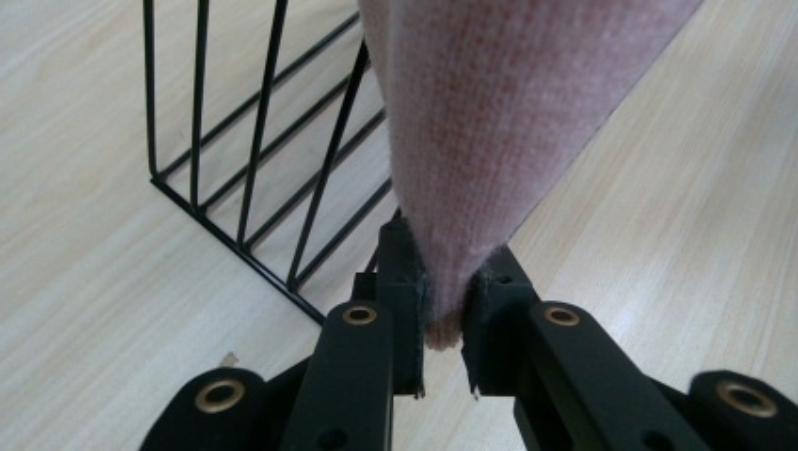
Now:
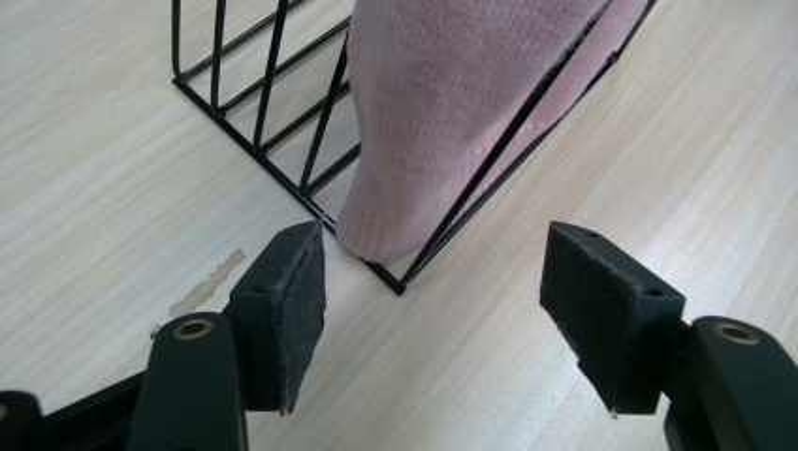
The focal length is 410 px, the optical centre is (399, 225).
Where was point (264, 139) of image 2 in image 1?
[248, 233]
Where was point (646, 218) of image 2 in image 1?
[619, 280]
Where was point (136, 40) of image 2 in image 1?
[110, 138]
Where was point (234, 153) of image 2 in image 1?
[216, 252]
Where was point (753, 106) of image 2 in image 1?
[706, 158]
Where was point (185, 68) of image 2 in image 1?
[162, 166]
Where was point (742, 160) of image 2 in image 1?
[701, 213]
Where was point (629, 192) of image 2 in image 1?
[601, 255]
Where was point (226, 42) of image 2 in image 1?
[206, 131]
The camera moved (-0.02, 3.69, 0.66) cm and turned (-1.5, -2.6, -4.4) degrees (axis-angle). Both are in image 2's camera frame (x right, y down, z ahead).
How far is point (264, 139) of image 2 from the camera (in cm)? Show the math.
Match in image 1: (248, 233)
Lens distortion: small
Without the rotation = (248, 233) rotated by (1.5, 2.6, 4.4) degrees = (269, 212)
Disparity in y = 212 - 139 = 73 px
Pixels from centre = 212 - 225 = -13 px
Depth = (focal length * move down - pixels from centre * move ahead) / disparity = (410 * 3.69 - (-13) * 0.66) / 73 = (1512.9 - (-8.58)) / 73 = 1521.48 / 73 = 20.8 cm
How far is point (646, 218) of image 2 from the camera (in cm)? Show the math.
Match in image 1: (619, 280)
Lens distortion: small
Without the rotation = (619, 280) rotated by (1.5, 2.6, 4.4) degrees = (638, 288)
Disparity in y = 288 - 218 = 70 px
Pixels from centre = 288 - 225 = 63 px
Depth = (focal length * move down - pixels from centre * move ahead) / disparity = (410 * 3.69 - 63 * 0.66) / 70 = (1512.9 - 41.58) / 70 = 1471.32 / 70 = 21.0 cm
